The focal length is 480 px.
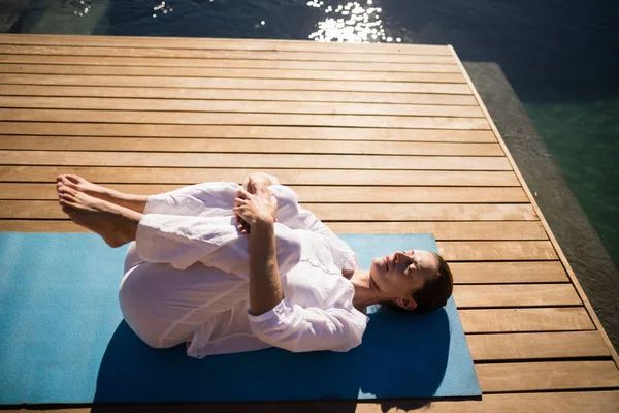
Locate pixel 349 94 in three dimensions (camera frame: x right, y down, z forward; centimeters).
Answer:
(30, -84, 362)

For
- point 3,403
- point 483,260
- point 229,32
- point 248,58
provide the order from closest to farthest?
point 3,403 < point 483,260 < point 248,58 < point 229,32

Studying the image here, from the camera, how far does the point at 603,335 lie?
223 cm

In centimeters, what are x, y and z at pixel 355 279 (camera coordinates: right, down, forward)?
(20, 31, 208)

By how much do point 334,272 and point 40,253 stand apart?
139cm

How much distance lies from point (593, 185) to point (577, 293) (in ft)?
7.90

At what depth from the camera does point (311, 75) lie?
377 centimetres

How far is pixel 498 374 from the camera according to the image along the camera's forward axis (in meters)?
2.03

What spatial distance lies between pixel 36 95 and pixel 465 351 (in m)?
3.16

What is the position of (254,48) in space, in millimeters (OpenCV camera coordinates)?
(-464, -1330, 4035)

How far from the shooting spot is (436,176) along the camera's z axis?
3014 millimetres

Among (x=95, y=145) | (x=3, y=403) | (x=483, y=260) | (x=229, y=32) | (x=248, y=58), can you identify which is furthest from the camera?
(x=229, y=32)

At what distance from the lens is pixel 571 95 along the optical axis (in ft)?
17.6

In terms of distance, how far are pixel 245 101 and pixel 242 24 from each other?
2.93 metres

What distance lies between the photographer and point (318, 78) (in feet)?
12.3

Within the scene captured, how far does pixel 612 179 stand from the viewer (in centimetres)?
443

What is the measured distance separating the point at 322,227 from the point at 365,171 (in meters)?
0.92

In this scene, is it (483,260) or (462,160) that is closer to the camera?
(483,260)

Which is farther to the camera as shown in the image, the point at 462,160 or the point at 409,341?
the point at 462,160

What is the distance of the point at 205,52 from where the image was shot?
392 cm

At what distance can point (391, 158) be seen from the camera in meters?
3.11

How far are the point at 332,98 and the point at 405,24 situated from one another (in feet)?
10.3

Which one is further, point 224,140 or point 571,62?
point 571,62
